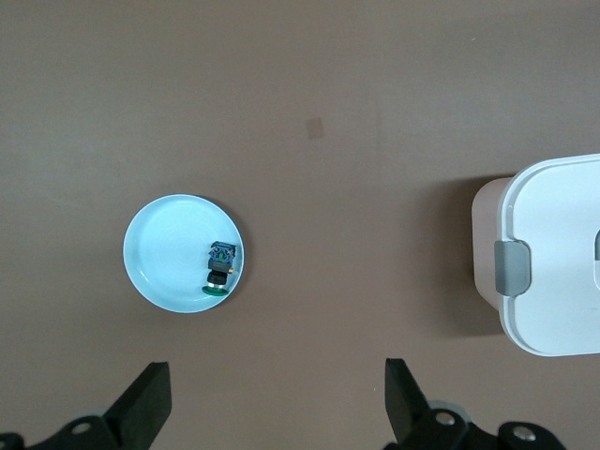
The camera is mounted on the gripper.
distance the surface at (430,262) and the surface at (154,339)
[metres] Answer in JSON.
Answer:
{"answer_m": 0.464}
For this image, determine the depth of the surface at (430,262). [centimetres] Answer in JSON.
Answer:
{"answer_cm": 57.3}
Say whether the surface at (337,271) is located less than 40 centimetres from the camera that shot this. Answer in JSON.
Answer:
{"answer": false}
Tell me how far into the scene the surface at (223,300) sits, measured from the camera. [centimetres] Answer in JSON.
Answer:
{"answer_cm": 58.3}
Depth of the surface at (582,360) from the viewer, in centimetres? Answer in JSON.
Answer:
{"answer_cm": 59.3}
